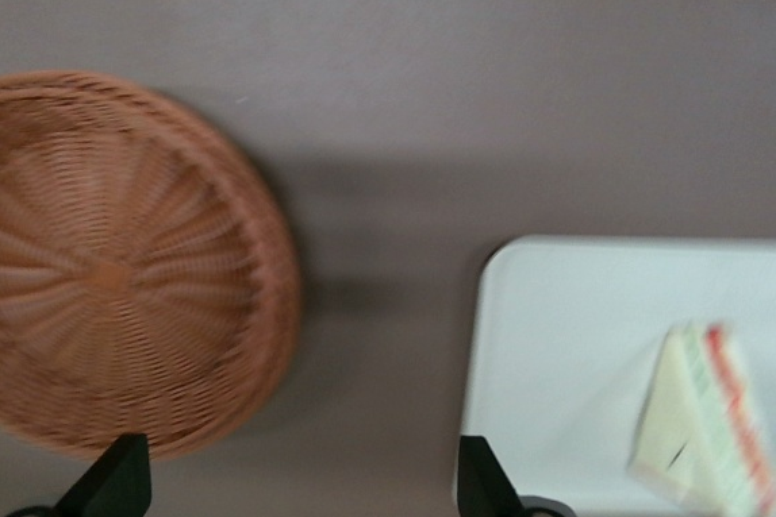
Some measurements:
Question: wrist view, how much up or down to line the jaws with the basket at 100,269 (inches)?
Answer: up 0.6

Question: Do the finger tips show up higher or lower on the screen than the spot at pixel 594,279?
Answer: lower

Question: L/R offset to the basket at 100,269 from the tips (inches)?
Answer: left 7.1

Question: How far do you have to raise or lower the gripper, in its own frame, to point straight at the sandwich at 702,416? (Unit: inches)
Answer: down 3.7

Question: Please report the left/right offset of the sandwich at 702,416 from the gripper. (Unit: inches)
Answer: right 11.2

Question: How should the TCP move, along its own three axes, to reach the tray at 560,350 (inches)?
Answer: right 7.6 / down 2.2 / forward 10.5

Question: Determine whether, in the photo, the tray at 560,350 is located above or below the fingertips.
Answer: above

